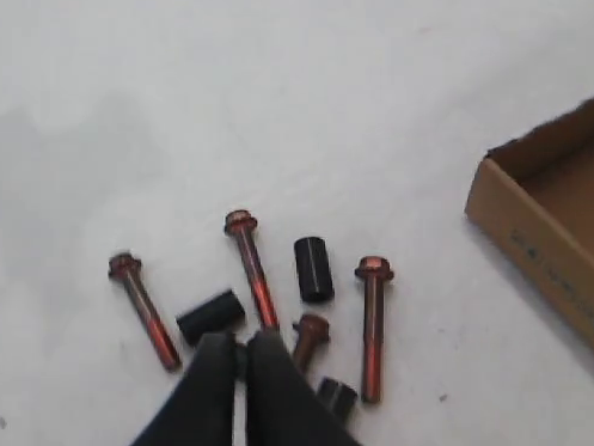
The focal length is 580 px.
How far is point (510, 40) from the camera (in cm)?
39.4
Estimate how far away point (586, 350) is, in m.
0.277
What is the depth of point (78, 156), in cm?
41.4
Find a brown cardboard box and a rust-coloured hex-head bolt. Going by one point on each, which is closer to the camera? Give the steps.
Brown cardboard box: pixel (555, 233), depth ~ 26.4 cm
Rust-coloured hex-head bolt: pixel (124, 267), depth ~ 33.4 cm
Comparison: 26.4 < 33.4
Closer: brown cardboard box
